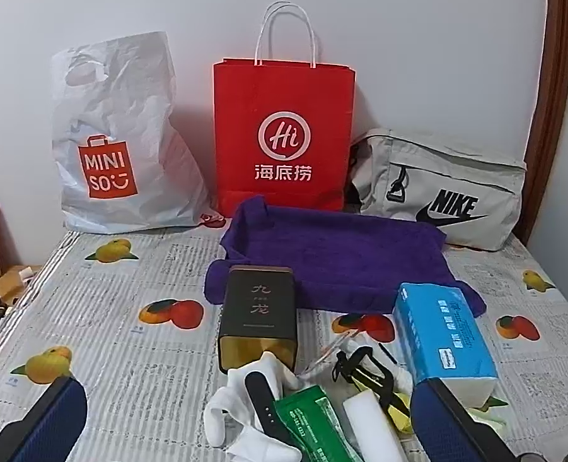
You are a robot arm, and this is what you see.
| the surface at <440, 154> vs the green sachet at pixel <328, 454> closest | The green sachet at pixel <328, 454>. |
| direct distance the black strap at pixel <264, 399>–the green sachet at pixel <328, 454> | 0.079 m. |
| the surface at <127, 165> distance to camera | 0.535 m. |
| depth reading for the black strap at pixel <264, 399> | 0.334 m. |
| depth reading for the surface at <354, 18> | 0.649 m. |
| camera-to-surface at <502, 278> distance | 0.605 m. |
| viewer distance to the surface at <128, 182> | 0.550 m. |
